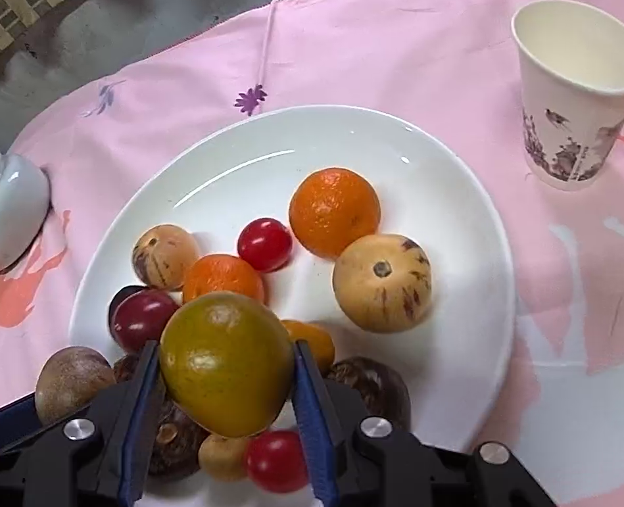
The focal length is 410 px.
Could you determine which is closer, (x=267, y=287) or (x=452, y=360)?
(x=452, y=360)

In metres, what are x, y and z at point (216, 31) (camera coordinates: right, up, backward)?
(-0.097, 0.250, -0.397)

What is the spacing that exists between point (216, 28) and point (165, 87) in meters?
0.10

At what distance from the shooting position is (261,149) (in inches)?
10.45

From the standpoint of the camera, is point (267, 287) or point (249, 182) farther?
point (249, 182)

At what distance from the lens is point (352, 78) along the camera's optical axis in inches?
11.32

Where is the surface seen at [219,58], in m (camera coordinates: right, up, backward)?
(-0.085, 0.195, -0.363)

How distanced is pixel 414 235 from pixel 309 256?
0.199ft

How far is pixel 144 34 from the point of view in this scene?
82.4 cm

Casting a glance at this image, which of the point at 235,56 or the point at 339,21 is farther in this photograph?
the point at 235,56

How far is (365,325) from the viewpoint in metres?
0.18

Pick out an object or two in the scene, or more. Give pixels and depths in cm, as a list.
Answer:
- bench [564,347]: 16.2 cm
- green-yellow citrus [225,363]: 9.8 cm

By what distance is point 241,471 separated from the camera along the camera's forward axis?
162 millimetres

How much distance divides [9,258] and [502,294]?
433 mm

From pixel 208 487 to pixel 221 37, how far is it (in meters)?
0.41

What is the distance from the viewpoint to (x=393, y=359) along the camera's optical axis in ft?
0.61

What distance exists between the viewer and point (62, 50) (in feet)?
2.69

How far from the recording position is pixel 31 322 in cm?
28.8
